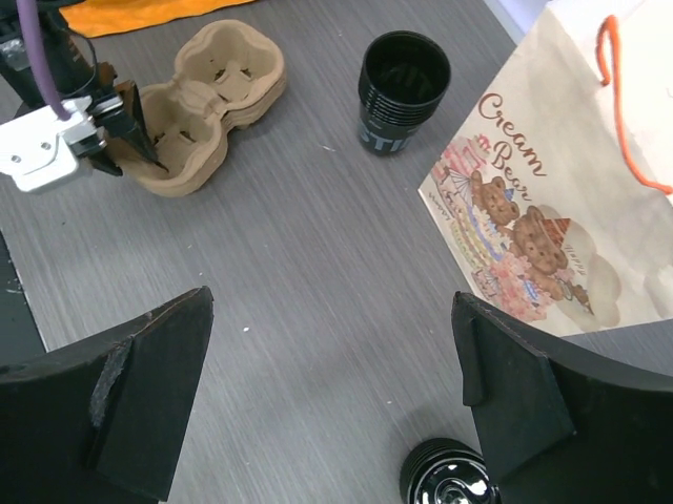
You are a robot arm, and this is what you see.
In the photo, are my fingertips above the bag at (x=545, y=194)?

No

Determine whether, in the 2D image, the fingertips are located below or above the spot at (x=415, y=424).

Above

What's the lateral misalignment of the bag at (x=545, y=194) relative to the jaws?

Right: 16.1 cm

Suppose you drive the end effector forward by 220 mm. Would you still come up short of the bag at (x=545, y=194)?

No

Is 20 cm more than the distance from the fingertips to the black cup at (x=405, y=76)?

No

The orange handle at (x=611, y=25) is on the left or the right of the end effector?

Right

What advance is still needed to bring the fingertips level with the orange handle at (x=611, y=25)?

~10.9 cm

